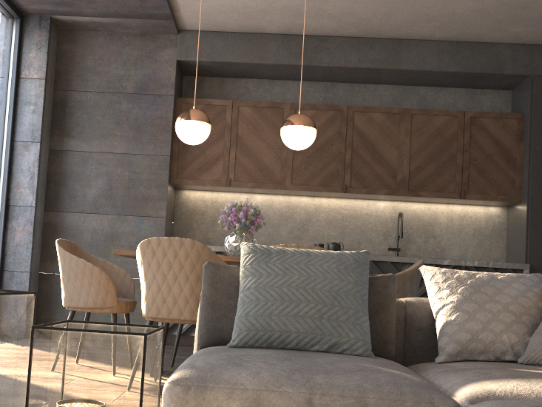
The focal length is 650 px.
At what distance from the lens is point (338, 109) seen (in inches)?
257

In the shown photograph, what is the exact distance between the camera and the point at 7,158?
5.90 meters

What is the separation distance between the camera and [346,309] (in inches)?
94.0

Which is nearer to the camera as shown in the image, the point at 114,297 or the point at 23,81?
the point at 114,297

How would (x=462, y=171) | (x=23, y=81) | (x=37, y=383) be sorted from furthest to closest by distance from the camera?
(x=462, y=171), (x=23, y=81), (x=37, y=383)

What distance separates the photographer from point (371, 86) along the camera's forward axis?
272 inches

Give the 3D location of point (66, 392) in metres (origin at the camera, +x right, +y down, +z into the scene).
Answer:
(-0.26, 0.24, 0.80)

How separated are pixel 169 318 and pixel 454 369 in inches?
65.9

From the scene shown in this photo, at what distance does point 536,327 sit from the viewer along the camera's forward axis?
2499 millimetres

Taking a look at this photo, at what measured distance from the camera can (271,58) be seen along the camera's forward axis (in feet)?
21.1

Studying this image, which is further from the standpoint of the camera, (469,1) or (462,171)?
(462,171)

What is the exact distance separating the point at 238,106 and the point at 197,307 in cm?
344

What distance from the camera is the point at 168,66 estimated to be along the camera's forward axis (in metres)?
6.42

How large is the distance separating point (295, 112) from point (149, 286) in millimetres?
3452

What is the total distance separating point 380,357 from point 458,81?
191 inches

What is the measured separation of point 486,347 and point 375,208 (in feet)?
14.3

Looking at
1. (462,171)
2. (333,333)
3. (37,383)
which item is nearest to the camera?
(37,383)

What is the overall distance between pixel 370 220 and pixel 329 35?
188 centimetres

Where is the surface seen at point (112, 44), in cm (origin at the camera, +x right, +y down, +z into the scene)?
(-157, -156, 644)

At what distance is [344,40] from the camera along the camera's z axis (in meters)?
6.47

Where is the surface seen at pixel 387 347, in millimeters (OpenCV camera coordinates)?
(458, 565, 2565)

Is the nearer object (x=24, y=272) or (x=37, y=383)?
(x=37, y=383)

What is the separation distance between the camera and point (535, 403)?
5.37 ft
